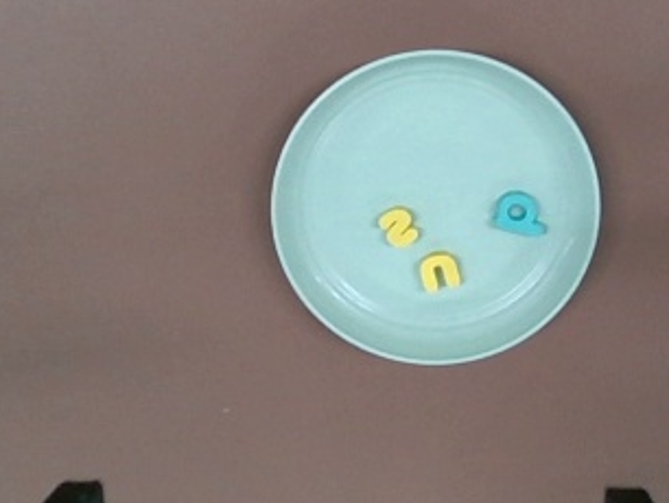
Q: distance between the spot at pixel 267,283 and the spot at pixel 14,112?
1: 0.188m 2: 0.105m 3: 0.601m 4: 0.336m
1: 0.188m
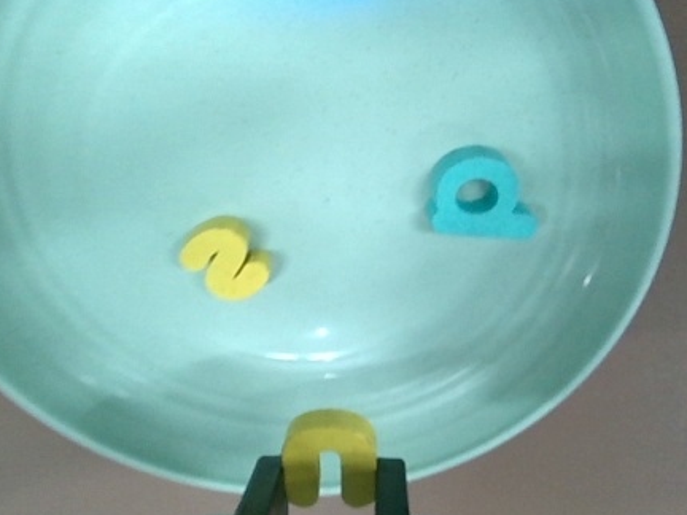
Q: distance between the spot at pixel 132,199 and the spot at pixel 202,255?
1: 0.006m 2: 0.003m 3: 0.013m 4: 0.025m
4: 0.025m
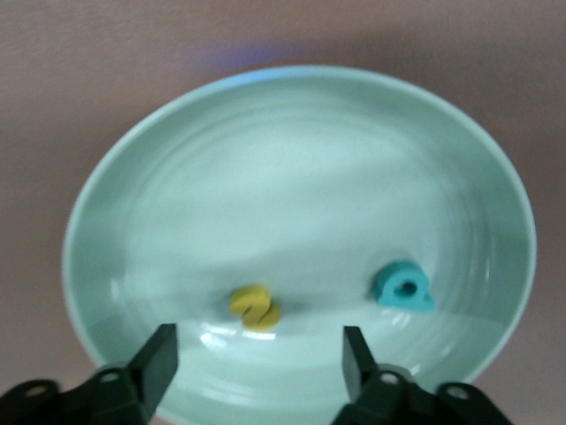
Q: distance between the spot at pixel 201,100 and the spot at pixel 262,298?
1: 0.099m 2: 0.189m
1: 0.099m
